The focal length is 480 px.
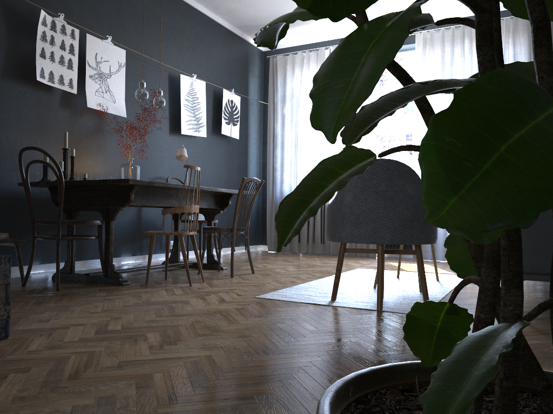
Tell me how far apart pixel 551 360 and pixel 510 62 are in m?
4.62

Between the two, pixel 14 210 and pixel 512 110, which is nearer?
pixel 512 110

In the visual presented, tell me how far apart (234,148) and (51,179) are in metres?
2.85

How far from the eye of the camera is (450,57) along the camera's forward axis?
5678 mm

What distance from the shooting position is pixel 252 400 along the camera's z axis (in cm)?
128

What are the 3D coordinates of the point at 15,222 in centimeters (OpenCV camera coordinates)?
(-202, 6, 370)

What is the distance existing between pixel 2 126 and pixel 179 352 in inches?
110

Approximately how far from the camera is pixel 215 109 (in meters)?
6.03

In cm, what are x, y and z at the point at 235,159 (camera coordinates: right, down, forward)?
(-56, -75, 644)

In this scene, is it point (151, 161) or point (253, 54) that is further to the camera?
point (253, 54)

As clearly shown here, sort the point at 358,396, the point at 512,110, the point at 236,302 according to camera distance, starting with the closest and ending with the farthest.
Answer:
the point at 512,110 → the point at 358,396 → the point at 236,302

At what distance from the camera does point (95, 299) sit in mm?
2748

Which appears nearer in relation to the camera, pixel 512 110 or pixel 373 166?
pixel 512 110

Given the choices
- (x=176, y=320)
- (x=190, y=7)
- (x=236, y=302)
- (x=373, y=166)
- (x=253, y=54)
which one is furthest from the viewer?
(x=253, y=54)

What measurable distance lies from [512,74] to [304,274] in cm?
384

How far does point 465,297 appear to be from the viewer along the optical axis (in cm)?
303

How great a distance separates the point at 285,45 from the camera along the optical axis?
690 cm

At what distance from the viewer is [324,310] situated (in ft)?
8.36

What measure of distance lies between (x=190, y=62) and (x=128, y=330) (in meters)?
4.23

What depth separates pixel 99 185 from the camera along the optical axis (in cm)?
329

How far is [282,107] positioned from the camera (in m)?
6.71

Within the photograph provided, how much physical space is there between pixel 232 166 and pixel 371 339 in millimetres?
4682

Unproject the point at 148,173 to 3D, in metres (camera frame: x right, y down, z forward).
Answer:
(-1.33, -0.43, 4.99)
